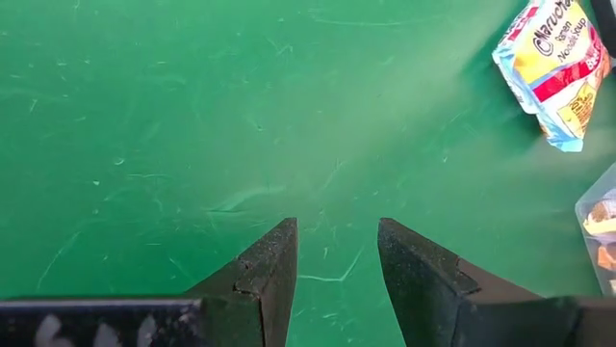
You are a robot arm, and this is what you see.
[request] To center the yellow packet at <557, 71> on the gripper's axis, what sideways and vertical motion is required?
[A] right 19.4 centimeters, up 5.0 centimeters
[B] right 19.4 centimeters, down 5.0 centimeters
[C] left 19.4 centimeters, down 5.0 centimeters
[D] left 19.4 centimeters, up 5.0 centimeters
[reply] [A] right 19.4 centimeters, up 5.0 centimeters
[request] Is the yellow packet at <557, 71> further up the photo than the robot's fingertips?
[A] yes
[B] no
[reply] [A] yes
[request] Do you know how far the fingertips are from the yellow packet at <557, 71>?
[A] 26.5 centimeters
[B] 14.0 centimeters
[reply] [A] 26.5 centimeters
